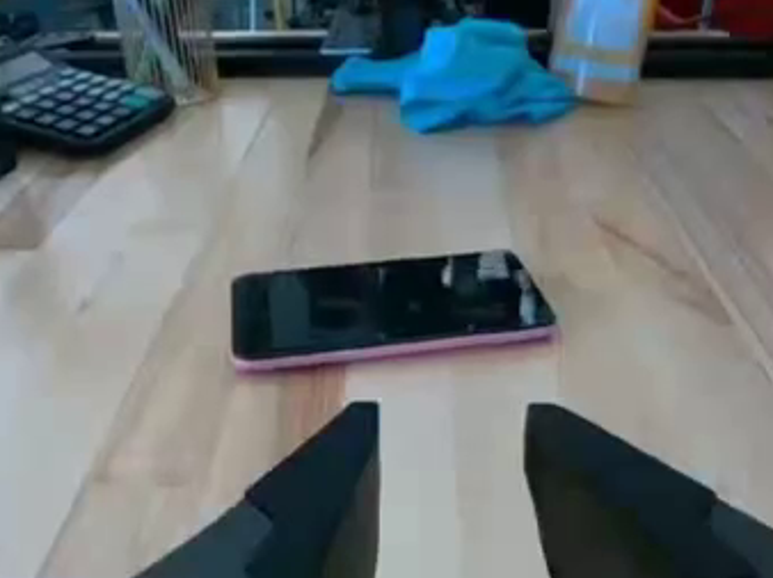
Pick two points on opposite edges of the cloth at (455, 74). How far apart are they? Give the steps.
Real size ≈ 18.7 cm
Opposite edges: (332, 85), (539, 67)
Apparent size = √((539 − 332)² + (85 − 67)²) = 208 px
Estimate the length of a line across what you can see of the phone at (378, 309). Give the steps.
Real size ≈ 15.5 cm
Opposite edges: (232, 325), (541, 292)
Apparent size = √((541 − 232)² + (325 − 292)²) = 311 px
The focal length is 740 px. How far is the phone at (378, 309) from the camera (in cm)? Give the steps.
Depth = focal length × real size / apparent size = 740 × 15.5 / 311 = 36.9 cm
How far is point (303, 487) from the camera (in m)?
0.074
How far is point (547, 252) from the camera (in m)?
0.424
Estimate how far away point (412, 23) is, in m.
0.688
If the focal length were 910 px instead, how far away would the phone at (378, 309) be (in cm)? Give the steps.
Depth = focal length × real size / apparent size = 910 × 15.5 / 311 = 45.4 cm
